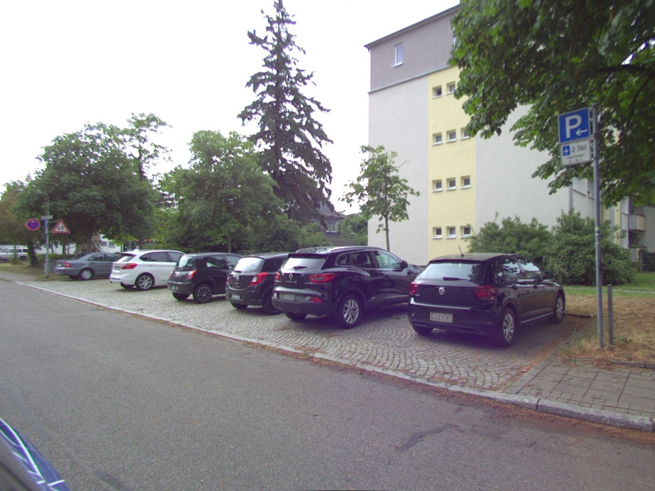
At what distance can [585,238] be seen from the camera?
1626 centimetres

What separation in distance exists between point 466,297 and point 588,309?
13.9 feet

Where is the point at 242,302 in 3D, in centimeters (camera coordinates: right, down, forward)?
(-207, 136, 1014)

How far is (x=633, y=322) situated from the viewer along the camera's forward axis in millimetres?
6832

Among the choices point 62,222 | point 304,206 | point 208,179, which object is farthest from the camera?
point 304,206

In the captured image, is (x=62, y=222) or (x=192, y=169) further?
(x=62, y=222)

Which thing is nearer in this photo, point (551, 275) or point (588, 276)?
point (551, 275)

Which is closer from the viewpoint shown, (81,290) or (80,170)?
(81,290)

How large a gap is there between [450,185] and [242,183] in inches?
471

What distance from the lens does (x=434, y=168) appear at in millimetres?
24257

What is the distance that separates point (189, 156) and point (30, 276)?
42.7ft

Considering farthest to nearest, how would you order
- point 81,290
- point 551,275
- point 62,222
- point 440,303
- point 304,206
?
point 304,206 > point 62,222 > point 81,290 > point 551,275 > point 440,303

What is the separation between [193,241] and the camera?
35484mm

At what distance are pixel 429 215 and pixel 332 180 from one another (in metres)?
25.1

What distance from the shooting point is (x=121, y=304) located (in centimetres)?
1301

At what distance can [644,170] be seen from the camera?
9.97 meters

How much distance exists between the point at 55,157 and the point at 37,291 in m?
10.0

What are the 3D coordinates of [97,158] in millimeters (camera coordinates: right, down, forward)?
(-13704, -5070, 25055)

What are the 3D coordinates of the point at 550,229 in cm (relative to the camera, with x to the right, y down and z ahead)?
(1101, -76, 1962)

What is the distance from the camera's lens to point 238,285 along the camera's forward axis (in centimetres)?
1024

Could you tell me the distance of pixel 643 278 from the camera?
1749 centimetres

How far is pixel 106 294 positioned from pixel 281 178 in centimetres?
3031

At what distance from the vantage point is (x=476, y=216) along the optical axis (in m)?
22.3
